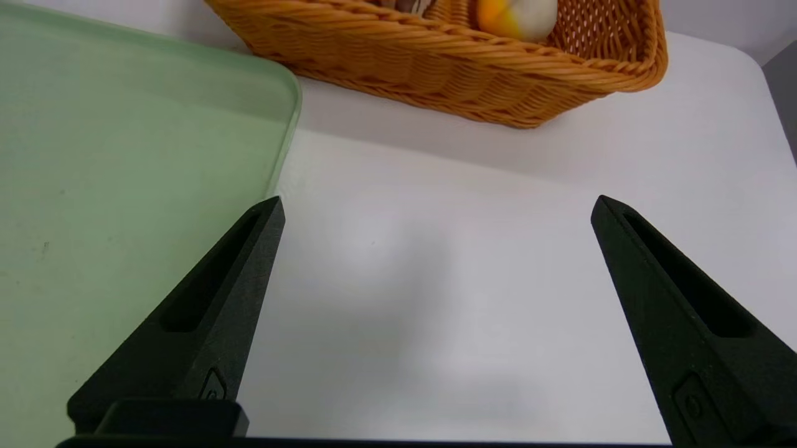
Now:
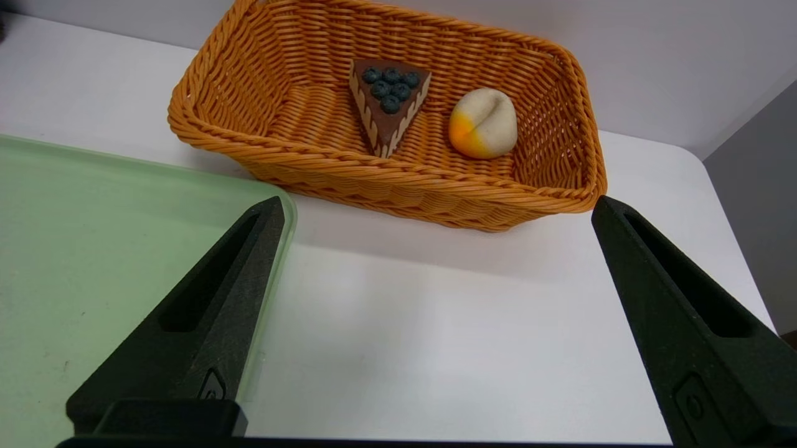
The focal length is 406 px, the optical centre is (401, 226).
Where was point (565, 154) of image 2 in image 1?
[615, 33]
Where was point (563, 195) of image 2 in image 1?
[616, 69]
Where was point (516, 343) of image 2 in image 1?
[543, 246]
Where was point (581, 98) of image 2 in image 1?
out of view
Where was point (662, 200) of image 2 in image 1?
[713, 106]
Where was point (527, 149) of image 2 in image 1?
[566, 36]
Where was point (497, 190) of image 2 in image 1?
[539, 58]
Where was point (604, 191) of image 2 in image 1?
[663, 72]
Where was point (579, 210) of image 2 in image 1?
[633, 87]
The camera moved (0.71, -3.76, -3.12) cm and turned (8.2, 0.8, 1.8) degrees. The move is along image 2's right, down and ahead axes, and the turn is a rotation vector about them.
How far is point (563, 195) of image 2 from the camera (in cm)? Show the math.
Match in image 1: (616, 69)
Lens distortion: small
Corrected for the turn = (616, 69) rotated by (-8.2, -0.8, -1.8) degrees = (596, 127)
Disparity in y = 127 - 195 = -68 px
Pixels from centre = 127 - 226 = -99 px
Depth = (focal length · move down - pixels from centre · move ahead) / disparity = (406 · (-3.76) - (-99) · (-3.12)) / (-68) = (-1526.56 - 308.88) / (-68) = -1835.44 / (-68) = 27.0 cm
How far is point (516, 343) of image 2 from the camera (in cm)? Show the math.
Match in image 1: (543, 246)
Lens distortion: small
Corrected for the turn = (543, 246) rotated by (-8.2, -0.8, -1.8) degrees = (540, 300)
Disparity in y = 300 - 343 = -43 px
Pixels from centre = 300 - 226 = 74 px
Depth = (focal length · move down - pixels from centre · move ahead) / disparity = (406 · (-3.76) - 74 · (-3.12)) / (-43) = (-1526.56 - (-230.88)) / (-43) = -1295.68 / (-43) = 30.1 cm
